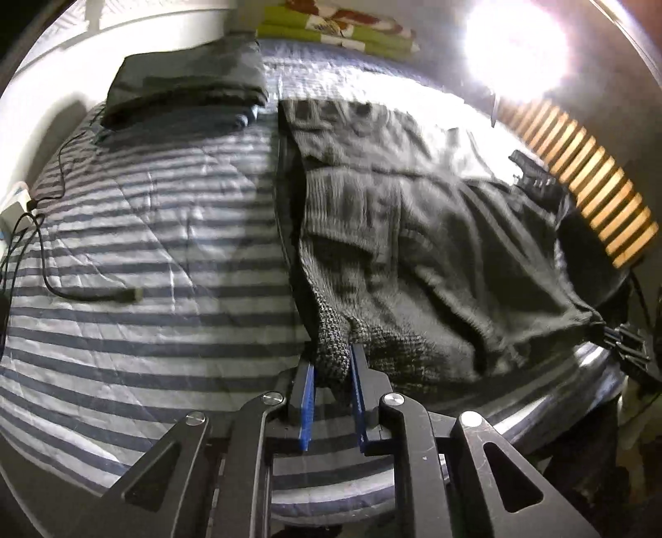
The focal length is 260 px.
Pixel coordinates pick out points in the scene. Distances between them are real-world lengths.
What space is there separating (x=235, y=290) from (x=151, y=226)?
0.363ft

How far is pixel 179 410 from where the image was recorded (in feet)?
0.415

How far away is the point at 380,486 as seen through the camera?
12.5cm

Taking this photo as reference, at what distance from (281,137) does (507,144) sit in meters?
0.725

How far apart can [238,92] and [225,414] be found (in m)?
0.344

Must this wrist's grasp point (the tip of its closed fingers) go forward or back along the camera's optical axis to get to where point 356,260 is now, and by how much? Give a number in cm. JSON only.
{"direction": "forward", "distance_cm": 5.7}

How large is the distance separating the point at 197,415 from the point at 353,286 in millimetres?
134

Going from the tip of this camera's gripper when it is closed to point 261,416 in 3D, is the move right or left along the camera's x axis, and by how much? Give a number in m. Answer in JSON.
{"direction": "left", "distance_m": 0.022}

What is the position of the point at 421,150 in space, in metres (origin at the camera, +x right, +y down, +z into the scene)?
(0.130, -0.195, 0.332)

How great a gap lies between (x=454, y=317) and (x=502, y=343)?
2.01 inches

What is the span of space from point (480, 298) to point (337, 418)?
0.166 metres

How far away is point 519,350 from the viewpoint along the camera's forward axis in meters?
0.179

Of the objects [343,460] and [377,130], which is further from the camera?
[377,130]

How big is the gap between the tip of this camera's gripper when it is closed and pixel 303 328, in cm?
5.1

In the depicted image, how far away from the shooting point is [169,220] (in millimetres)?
192

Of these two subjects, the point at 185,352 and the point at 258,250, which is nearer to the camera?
the point at 185,352

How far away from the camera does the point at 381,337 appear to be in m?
0.151

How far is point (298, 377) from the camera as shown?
0.291ft

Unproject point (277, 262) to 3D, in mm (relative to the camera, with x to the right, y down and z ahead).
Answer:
(-46, -15, 198)

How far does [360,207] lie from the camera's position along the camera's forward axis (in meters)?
0.213

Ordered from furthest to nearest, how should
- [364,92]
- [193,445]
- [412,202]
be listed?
[364,92], [412,202], [193,445]

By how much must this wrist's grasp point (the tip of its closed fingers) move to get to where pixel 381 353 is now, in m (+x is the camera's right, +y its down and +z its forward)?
(0.028, 0.009, 0.018)

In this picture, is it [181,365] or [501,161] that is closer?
[181,365]

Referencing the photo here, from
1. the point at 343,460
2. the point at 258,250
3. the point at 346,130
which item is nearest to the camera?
the point at 343,460

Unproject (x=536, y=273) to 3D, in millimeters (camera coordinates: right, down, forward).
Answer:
(239, -9, 232)

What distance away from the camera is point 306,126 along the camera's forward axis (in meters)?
0.288

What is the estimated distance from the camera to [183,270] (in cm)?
17.4
